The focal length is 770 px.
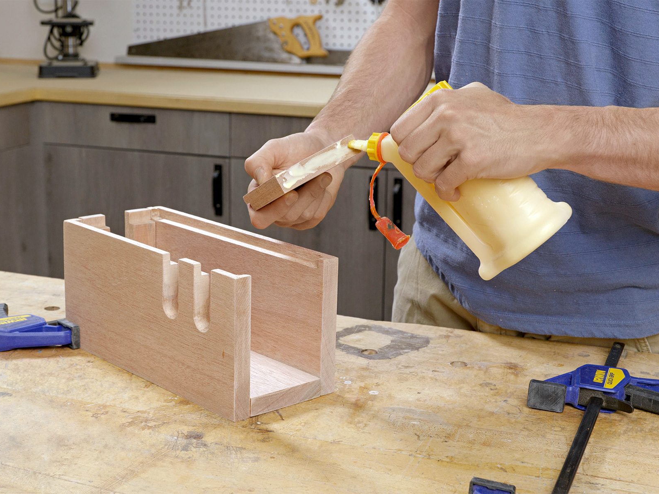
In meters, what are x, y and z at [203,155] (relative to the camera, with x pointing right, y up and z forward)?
(-0.39, 0.28, 2.41)

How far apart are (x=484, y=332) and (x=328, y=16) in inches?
78.4

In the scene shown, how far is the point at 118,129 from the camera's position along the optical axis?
2476mm

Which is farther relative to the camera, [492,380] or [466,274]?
[466,274]

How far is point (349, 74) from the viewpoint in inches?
47.0

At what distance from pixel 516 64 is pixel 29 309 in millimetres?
725

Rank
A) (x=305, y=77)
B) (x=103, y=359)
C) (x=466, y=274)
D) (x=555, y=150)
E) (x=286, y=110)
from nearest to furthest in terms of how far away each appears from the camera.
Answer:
(x=555, y=150) < (x=103, y=359) < (x=466, y=274) < (x=286, y=110) < (x=305, y=77)

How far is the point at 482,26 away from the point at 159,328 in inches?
23.0

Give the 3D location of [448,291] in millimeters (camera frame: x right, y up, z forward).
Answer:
(177, -67, 1156)

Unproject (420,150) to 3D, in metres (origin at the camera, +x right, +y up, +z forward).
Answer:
(0.09, 0.09, 0.76)

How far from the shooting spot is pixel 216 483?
652mm

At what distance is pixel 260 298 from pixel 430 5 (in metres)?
0.59

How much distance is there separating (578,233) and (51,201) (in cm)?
208

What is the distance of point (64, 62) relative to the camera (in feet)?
9.14

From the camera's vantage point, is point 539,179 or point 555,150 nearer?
point 555,150

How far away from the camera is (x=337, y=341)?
985 millimetres

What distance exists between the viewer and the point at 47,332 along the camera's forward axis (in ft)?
3.04

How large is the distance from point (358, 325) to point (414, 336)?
8cm

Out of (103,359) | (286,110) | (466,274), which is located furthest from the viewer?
(286,110)

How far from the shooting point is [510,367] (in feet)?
2.96

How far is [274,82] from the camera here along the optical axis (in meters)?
2.64

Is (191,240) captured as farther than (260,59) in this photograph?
No

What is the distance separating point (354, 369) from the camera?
89 centimetres
